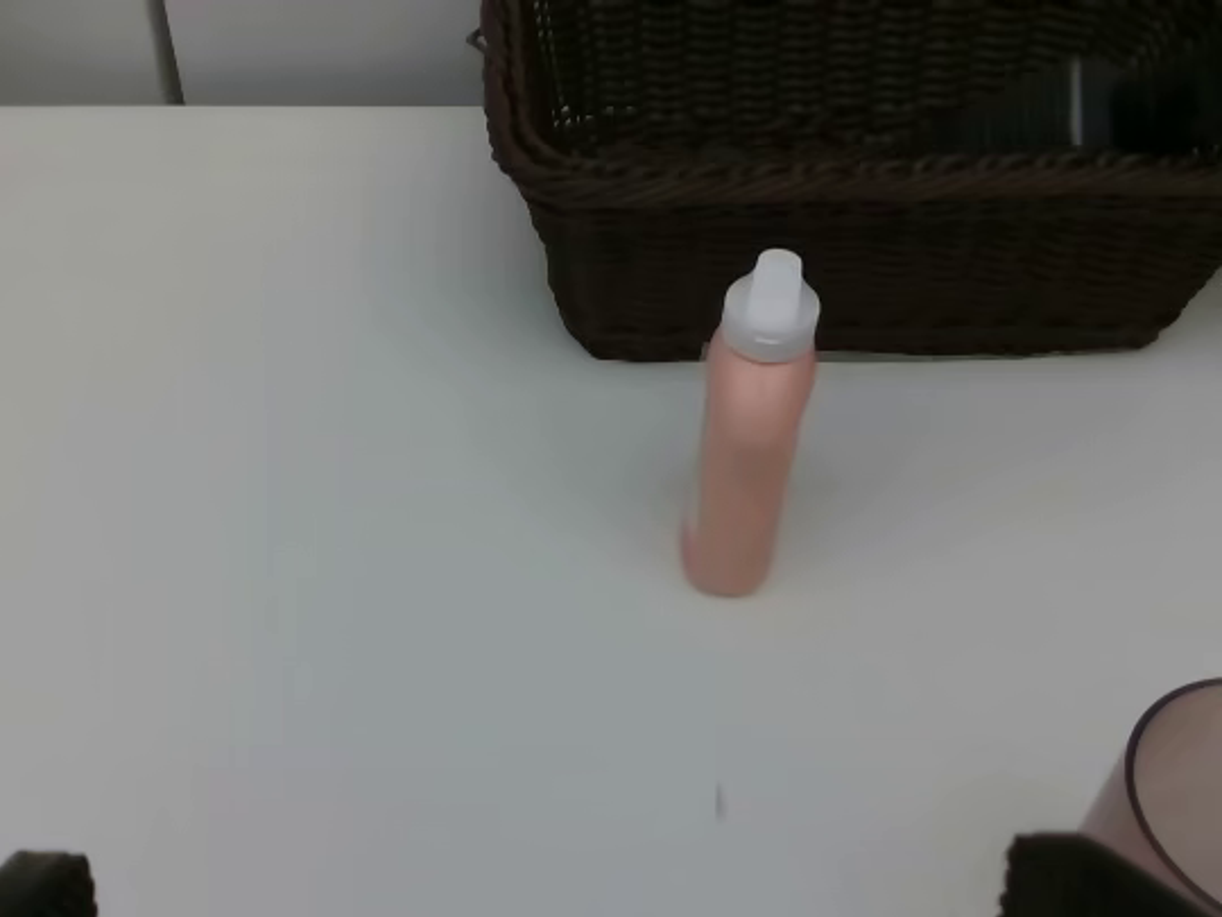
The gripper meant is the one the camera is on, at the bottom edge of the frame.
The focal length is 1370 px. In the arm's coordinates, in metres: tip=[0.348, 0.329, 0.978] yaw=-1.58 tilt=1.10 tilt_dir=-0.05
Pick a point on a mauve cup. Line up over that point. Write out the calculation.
Mauve cup: at (1159, 804)
Going straight down, the gripper lands: below the picture
Gap right in the picture: about 0.162 m
Gap up in the picture: about 0.104 m
Picture right, in the arm's axes = (cos(yaw), sin(yaw)) = (cos(-1.58), sin(-1.58)) = (-0.009, -1.000)
Picture up, in the arm's axes = (-sin(yaw), cos(yaw)) = (1.000, -0.009)
Move = gap right * picture right + gap up * picture up = 0.162 * (-0.009, -1.000) + 0.104 * (1.000, -0.009) = (0.103, -0.163) m
Goal = tip + move = (0.348, 0.329) + (0.103, -0.163) = (0.451, 0.166) m
Length of the move = sqrt(0.103^2 + (-0.163)^2) = 0.193 m
Lined up before the move (within 0.02 m)? 0.193 >= 0.02, so no
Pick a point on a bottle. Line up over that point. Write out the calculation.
Bottle: at (761, 349)
Going straight down, the gripper lands: below the picture
Gap right in the picture: about 0.083 m
Gap up in the picture: about 0.239 m
Picture right, in the arm's axes = (cos(yaw), sin(yaw)) = (cos(-1.58), sin(-1.58)) = (-0.009, -1.000)
Picture up, in the arm's axes = (-sin(yaw), cos(yaw)) = (1.000, -0.009)
Move = gap right * picture right + gap up * picture up = 0.083 * (-0.009, -1.000) + 0.239 * (1.000, -0.009) = (0.238, -0.085) m
Goal = tip + move = (0.348, 0.329) + (0.238, -0.085) = (0.586, 0.244) m
Length of the move = sqrt(0.238^2 + (-0.085)^2) = 0.253 m
Lined up before the move (within 0.02 m)? 0.253 >= 0.02, so no
